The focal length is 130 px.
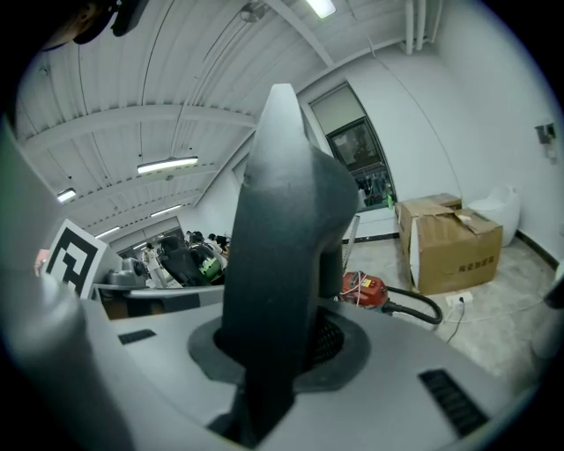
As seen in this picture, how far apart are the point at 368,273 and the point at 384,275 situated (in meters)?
0.173

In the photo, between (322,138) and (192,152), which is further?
(192,152)

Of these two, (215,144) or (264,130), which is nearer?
(264,130)

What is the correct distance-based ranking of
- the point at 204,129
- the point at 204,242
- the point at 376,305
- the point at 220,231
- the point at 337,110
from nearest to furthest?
the point at 376,305 < the point at 204,242 < the point at 337,110 < the point at 204,129 < the point at 220,231

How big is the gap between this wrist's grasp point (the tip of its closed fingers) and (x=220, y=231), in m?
5.253

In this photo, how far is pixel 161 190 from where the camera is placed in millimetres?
3149

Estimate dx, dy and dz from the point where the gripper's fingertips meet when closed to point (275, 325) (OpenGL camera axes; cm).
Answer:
(0.3, 0.7, 5.2)

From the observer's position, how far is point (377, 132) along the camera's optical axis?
1305 millimetres

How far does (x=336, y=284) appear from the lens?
111mm

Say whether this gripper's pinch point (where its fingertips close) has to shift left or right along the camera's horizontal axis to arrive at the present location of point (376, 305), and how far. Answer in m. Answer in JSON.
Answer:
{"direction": "right", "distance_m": 0.526}

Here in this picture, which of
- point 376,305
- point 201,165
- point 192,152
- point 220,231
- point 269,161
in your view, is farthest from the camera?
point 220,231

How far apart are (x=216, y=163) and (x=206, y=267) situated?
3.429 meters

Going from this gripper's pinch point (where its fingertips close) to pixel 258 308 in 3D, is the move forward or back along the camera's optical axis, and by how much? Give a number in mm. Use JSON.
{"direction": "back", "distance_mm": 51}

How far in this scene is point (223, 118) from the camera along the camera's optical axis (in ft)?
5.515

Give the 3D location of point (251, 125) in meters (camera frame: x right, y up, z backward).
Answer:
(-0.604, 1.966, -2.143)

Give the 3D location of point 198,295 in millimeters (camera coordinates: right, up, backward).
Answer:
(-78, -62, -103)

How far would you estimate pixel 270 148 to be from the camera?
6.4 cm

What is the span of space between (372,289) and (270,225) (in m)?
0.825

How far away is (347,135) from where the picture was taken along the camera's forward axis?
177.9 centimetres

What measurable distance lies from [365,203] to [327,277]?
239.2 cm

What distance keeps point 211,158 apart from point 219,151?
1.089 ft

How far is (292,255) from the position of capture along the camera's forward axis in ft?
0.189

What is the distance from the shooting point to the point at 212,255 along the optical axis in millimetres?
1230

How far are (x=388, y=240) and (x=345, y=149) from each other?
1.589 metres

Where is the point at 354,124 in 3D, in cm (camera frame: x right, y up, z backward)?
(111.6, 161.6, -161.8)

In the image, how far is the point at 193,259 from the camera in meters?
1.125

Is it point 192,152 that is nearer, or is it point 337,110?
point 337,110
